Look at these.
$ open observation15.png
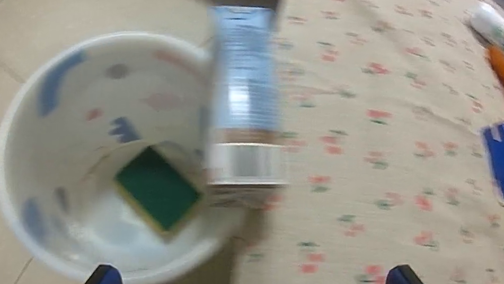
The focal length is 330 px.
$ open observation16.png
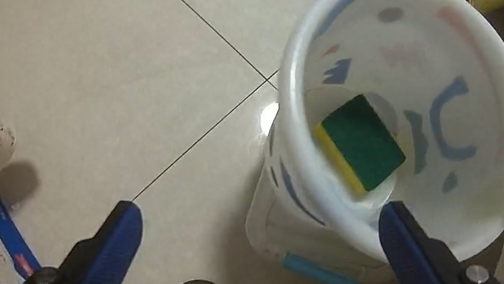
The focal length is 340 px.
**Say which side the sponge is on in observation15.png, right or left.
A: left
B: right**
A

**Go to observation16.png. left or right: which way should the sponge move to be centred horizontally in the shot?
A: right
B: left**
B

